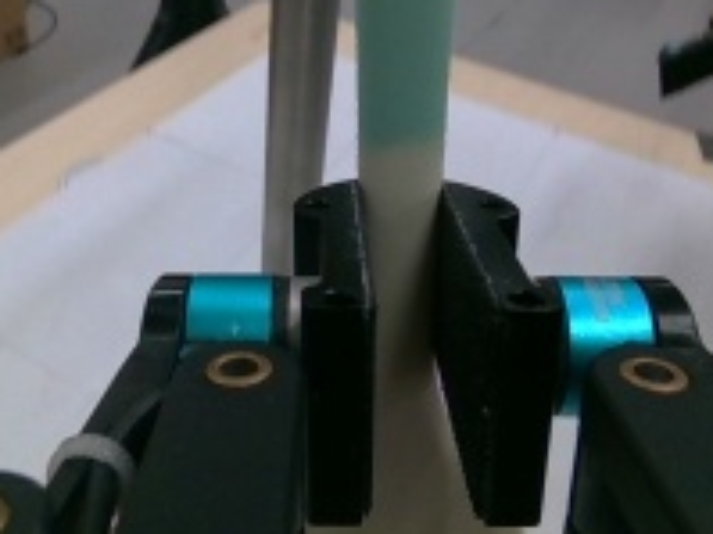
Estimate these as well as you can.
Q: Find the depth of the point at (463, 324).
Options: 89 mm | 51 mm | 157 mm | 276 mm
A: 89 mm
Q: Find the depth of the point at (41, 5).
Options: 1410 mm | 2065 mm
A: 2065 mm
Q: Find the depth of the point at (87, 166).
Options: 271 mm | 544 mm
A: 544 mm
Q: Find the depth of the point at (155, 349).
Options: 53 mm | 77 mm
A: 77 mm
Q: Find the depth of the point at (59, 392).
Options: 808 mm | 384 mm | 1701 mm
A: 384 mm
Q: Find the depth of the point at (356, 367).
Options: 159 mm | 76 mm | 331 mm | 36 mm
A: 76 mm
